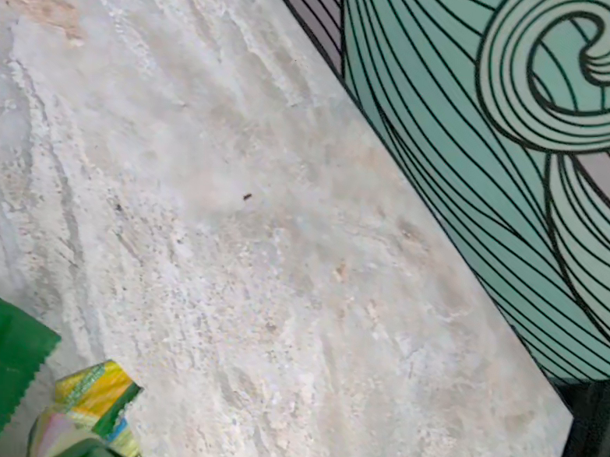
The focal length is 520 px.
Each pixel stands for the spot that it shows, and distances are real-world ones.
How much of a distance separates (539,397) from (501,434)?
0.06 metres

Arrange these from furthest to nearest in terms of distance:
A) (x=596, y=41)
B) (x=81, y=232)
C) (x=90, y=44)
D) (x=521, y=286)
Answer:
1. (x=521, y=286)
2. (x=596, y=41)
3. (x=90, y=44)
4. (x=81, y=232)

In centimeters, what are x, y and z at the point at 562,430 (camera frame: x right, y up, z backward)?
(17.3, -13.6, -41.7)

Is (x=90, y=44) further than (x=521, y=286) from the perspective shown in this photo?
No

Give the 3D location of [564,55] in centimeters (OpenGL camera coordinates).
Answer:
(14.4, 9.0, -39.9)

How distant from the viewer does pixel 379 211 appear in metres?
0.36

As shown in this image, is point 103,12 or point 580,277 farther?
point 580,277

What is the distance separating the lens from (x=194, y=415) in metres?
0.22

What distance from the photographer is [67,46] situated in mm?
244

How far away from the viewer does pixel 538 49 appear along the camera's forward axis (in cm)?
40.2

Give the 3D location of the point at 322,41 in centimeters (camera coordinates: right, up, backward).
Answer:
(0.5, 12.9, -45.2)

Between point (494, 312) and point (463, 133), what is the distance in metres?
0.12

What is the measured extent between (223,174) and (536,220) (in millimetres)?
266

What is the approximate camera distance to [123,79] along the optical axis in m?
0.26

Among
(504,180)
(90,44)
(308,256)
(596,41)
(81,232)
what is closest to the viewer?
(81,232)

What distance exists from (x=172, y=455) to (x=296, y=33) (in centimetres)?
25.3

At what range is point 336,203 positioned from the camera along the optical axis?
33.4 cm

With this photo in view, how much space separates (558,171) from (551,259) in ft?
0.22

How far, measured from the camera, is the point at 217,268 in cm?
25.9

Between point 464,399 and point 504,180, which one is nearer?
point 464,399

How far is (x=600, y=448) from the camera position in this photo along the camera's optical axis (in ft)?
1.45

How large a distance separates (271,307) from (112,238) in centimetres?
9.1

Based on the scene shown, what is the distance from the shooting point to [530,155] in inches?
17.08
